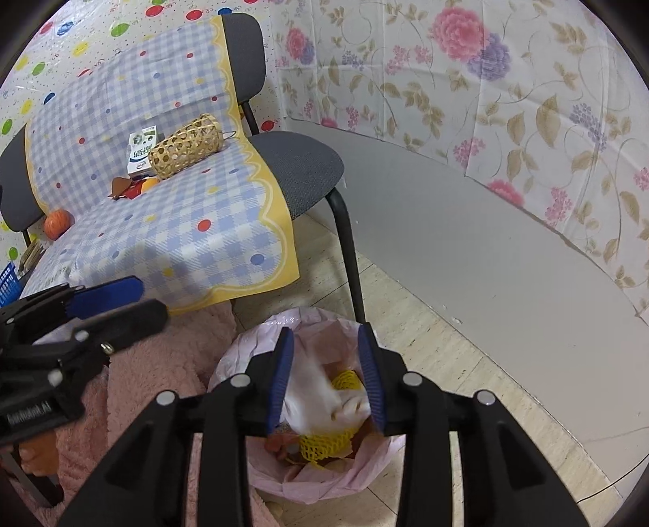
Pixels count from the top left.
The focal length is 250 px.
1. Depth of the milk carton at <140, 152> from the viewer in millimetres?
That's 362 millimetres.
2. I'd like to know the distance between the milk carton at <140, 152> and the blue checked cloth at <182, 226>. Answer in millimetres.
About 325 millimetres, straight-line.
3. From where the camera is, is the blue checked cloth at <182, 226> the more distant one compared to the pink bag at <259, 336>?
no
